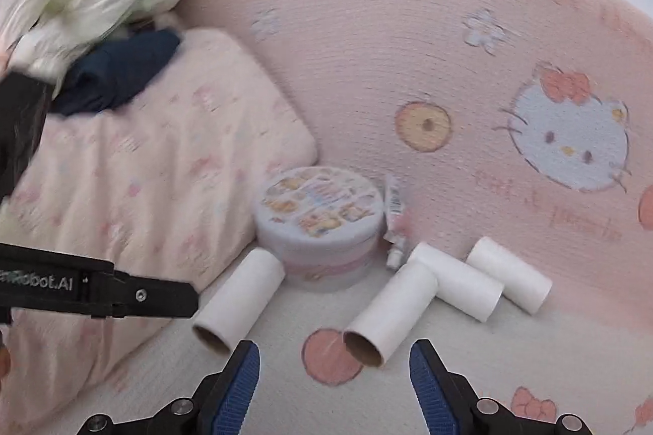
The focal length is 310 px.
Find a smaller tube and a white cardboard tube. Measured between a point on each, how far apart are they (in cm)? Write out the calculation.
Smaller tube: at (527, 286), depth ≈ 27.9 cm
White cardboard tube: at (239, 302), depth ≈ 25.4 cm
Difference across the image ≈ 28.4 cm
Depth difference = 27.9 - 25.4 = 2.5 cm
Total distance = √(difference across the image² + depth difference²) = √(28.4² + 2.5²) = 28.5 cm
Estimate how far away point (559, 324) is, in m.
0.279
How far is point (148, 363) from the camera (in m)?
0.249
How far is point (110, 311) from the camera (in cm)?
10.8
